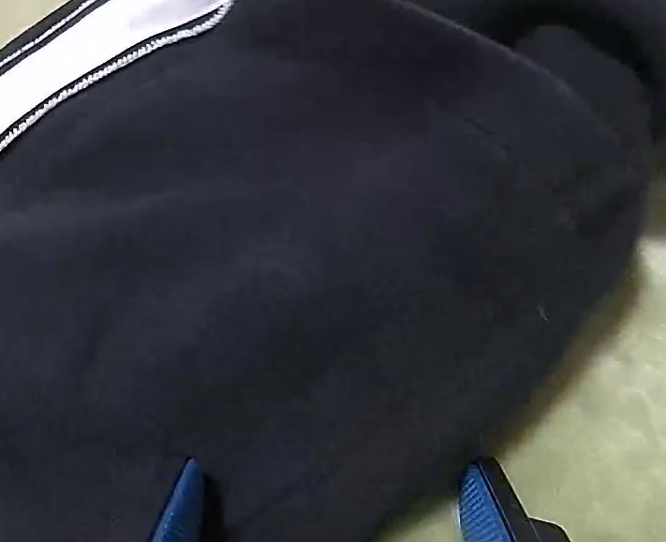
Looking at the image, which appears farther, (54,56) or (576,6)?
(54,56)

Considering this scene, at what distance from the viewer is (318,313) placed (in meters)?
0.117

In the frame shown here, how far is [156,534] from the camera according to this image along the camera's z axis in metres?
0.083

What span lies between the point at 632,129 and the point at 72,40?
0.634ft

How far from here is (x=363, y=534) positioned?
10.8 cm

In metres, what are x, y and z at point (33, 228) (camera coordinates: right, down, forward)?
(-0.084, -0.014, 0.148)

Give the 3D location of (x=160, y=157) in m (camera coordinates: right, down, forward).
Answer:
(-0.046, -0.031, 0.150)

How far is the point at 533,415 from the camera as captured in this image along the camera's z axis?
121 millimetres

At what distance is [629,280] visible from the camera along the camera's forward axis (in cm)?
13.9

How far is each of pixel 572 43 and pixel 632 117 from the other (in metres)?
0.022

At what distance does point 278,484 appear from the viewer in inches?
4.21

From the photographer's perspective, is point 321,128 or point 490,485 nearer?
point 490,485

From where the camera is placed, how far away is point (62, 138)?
0.166m

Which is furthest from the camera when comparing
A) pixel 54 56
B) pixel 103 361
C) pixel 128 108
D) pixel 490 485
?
pixel 54 56

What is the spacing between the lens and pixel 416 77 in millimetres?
131

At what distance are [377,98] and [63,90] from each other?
11.7 centimetres

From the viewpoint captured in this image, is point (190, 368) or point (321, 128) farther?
point (321, 128)

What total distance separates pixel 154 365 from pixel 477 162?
8.1cm

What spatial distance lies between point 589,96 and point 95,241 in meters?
0.124

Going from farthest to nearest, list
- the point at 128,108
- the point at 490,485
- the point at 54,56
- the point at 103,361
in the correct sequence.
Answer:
1. the point at 54,56
2. the point at 128,108
3. the point at 103,361
4. the point at 490,485

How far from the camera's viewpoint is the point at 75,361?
0.124 metres

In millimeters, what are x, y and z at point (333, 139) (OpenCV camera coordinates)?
(0, -32, 137)

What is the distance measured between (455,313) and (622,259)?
4.3 cm
